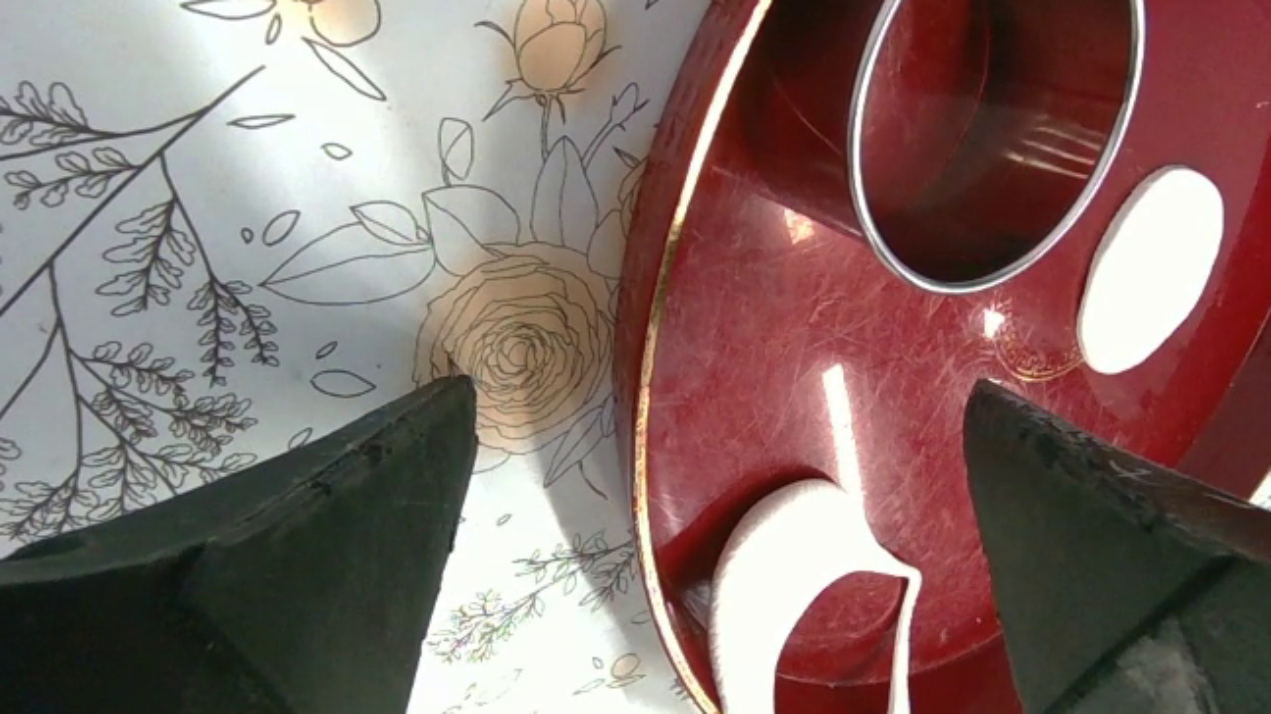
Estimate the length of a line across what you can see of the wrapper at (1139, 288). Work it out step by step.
Actual span: about 6.6 cm
Endpoints: (1098, 372), (1198, 174)
Apparent span = sqrt((1198 - 1098)^2 + (372 - 174)^2) = 222 px
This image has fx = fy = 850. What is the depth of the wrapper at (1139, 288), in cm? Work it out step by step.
Distance = focal length * actual span / apparent span = 850 * 6.6 / 222 = 25.3 cm
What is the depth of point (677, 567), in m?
0.187
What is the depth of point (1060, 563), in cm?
10.3
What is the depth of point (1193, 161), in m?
0.250
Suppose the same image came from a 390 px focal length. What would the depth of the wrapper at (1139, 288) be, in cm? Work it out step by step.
Distance = focal length * actual span / apparent span = 390 * 6.6 / 222 = 11.6 cm
